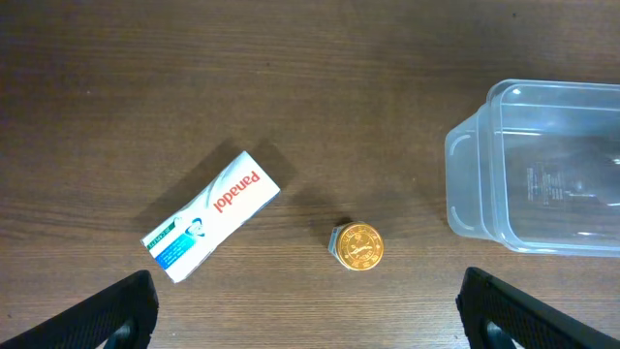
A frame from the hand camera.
[request] If the image were mistakenly rotated 180 degrees, which side of centre would the flat white Panadol box at (210, 215) land on, right or left?
[reply] right
[request] Between the flat white Panadol box at (210, 215) and the image centre, which has the smaller pixel x-coordinate, the object or the centre?
[reply] the object
